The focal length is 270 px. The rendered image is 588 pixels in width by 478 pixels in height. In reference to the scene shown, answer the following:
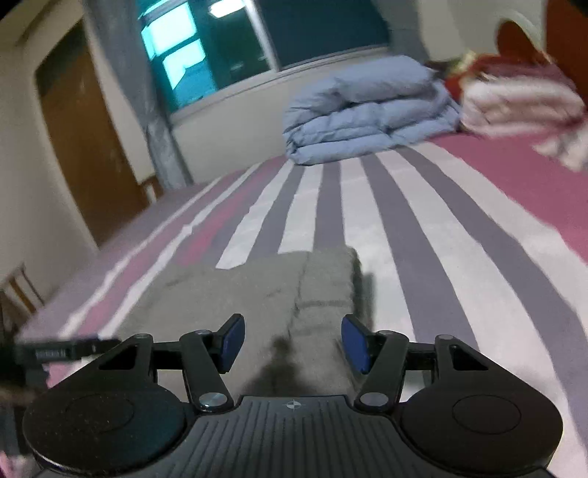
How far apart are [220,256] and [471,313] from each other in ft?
1.204

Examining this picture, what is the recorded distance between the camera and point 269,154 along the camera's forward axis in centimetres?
164.0

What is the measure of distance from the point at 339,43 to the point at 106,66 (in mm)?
1662

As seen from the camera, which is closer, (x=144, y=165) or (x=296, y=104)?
(x=296, y=104)

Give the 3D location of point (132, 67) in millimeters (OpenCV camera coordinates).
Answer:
(-1065, -1224, 1227)

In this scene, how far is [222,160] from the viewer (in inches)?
65.89

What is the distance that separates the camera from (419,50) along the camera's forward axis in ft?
3.654

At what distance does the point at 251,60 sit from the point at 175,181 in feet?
3.033

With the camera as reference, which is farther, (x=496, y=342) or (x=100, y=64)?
(x=100, y=64)

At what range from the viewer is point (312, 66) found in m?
1.367

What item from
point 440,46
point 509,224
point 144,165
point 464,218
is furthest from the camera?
point 144,165

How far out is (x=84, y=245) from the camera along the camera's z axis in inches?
77.49

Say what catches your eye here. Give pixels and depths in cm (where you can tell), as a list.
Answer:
- window [205,55]
- wooden door [85,140]: 155.2 cm
- pants [320,287]

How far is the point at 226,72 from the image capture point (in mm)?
1428

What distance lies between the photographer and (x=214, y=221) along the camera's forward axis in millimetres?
615

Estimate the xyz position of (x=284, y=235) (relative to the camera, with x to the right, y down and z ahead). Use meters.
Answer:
(-0.019, -0.031, 0.421)

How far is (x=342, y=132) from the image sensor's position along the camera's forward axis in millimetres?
718

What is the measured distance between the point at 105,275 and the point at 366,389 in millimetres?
747
